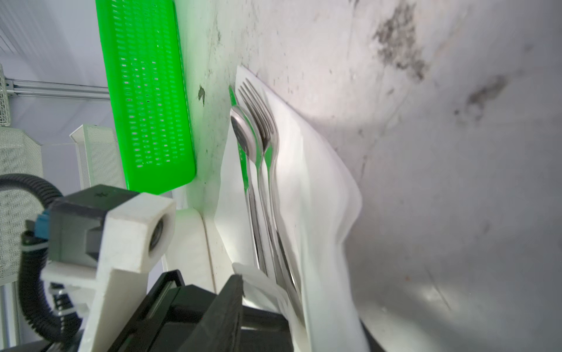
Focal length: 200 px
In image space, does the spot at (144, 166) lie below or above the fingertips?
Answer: above
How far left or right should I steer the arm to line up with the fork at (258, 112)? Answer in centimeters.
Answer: 1.3 centimeters to the left
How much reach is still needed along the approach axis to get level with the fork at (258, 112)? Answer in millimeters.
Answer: 91 millimeters
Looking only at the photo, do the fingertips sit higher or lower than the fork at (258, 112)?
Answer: lower
